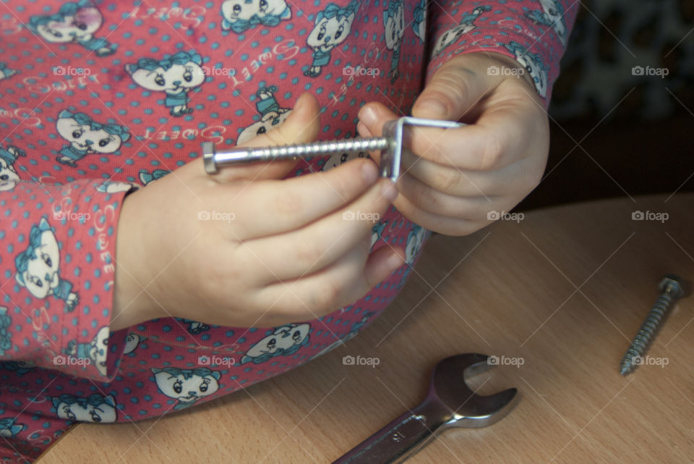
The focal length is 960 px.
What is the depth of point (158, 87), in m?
0.318
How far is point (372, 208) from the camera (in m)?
0.287
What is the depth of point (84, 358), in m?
0.308
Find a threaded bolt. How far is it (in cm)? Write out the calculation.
Location: (652, 322)
Edges: (622, 375), (678, 276)
Size in the image = sqrt((678 - 622)^2 + (375 - 276)^2) = 114 px
Real size ≈ 4.6 cm
Depth = focal length * real size / size in the image = 960 * 4.6 / 114 = 38.7 cm
